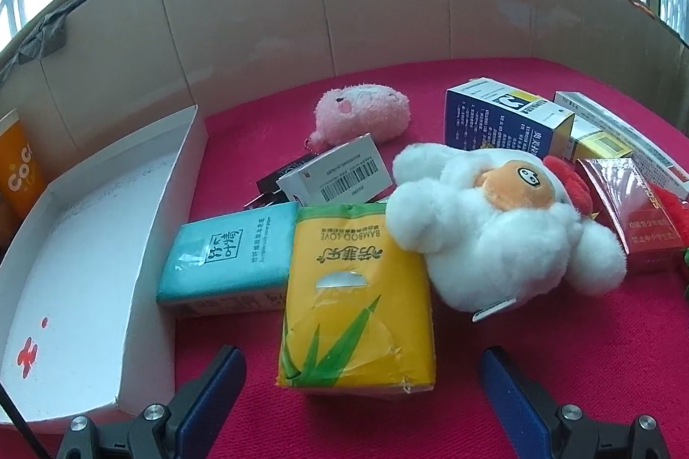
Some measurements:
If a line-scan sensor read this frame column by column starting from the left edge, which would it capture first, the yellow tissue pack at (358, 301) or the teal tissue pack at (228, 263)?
the teal tissue pack

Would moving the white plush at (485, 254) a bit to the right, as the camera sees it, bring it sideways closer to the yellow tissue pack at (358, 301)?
no

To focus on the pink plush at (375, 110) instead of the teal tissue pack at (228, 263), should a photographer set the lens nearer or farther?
farther

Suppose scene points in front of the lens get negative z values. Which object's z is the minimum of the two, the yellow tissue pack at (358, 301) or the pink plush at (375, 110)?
the pink plush

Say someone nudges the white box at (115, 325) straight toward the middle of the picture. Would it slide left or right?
right

